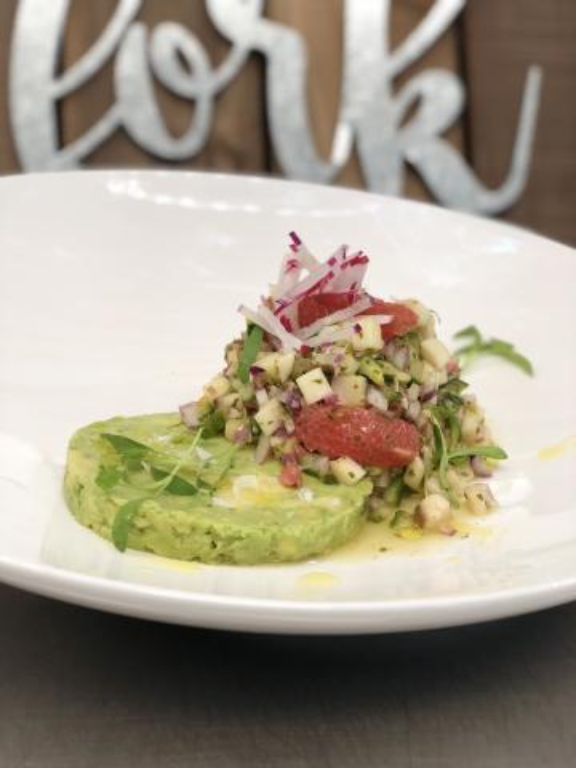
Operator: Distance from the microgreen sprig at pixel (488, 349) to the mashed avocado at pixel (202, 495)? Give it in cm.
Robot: 17.3 cm.
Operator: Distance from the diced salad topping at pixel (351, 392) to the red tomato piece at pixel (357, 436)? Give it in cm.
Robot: 1.5 cm.
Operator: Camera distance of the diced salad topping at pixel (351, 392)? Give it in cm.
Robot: 51.3 cm.
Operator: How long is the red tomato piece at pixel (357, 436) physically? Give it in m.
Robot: 0.036 m.
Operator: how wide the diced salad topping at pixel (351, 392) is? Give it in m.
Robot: 0.092 m.
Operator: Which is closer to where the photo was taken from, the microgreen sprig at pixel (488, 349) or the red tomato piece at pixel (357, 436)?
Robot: The red tomato piece.
